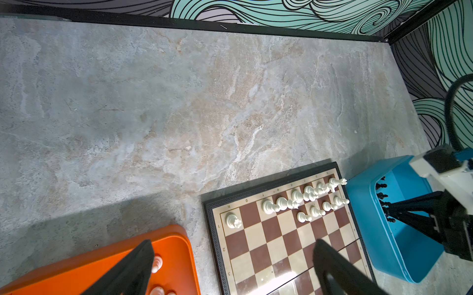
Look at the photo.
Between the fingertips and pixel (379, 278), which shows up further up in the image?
The fingertips are further up in the image.
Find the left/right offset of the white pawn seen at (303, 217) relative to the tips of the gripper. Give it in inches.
Approximately 4.8 inches right.
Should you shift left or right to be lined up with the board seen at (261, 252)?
Going by the photo, right.
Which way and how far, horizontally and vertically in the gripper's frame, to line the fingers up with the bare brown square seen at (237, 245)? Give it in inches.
It's 0.3 inches right and 5.5 inches down.
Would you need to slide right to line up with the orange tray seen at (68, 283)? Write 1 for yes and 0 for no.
0
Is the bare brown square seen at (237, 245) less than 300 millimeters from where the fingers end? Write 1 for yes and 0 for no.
1
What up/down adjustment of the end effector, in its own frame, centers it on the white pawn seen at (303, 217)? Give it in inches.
Go 5.2 inches down.
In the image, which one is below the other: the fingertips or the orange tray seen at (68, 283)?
In the image, the orange tray seen at (68, 283) is below the fingertips.
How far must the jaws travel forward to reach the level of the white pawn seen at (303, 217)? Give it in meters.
0.143 meters more.
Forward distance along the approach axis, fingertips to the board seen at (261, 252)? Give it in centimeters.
About 10.2 centimeters along the axis.
